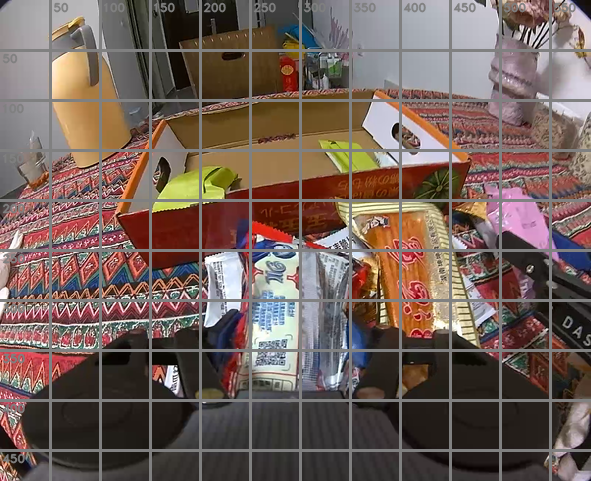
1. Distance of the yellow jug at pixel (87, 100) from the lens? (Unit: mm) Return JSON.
{"estimate_mm": 350}
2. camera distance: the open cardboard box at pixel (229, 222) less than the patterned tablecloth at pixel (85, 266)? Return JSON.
{"estimate": true}
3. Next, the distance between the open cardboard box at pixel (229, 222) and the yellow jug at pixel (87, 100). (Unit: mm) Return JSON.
{"estimate_mm": 435}
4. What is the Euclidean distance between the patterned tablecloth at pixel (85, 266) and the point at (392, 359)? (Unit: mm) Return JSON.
{"estimate_mm": 318}
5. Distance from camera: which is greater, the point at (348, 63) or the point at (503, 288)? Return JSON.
{"estimate": "point at (348, 63)"}
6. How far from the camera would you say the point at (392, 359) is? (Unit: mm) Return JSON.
{"estimate_mm": 77}
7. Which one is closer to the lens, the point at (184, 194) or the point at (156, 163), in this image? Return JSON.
{"estimate": "point at (184, 194)"}
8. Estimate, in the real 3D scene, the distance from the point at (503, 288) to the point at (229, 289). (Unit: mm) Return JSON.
{"estimate_mm": 246}
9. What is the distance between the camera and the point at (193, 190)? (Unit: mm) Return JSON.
{"estimate_mm": 196}
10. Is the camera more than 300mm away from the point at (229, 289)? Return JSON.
{"estimate": false}
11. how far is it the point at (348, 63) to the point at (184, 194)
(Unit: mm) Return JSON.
{"estimate_mm": 2028}
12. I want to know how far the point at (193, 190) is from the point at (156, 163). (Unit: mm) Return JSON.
{"estimate_mm": 129}
